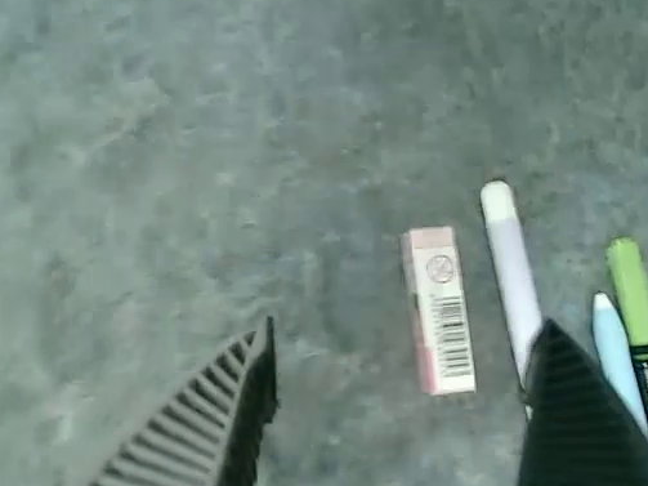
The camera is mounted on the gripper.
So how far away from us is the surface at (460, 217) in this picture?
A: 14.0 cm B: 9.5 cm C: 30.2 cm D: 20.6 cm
D: 20.6 cm
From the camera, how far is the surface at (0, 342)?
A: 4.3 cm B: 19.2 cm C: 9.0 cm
B: 19.2 cm
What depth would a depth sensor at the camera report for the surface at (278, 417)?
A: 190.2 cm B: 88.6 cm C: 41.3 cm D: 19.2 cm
D: 19.2 cm
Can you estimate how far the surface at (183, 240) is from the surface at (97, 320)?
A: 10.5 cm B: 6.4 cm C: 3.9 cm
C: 3.9 cm
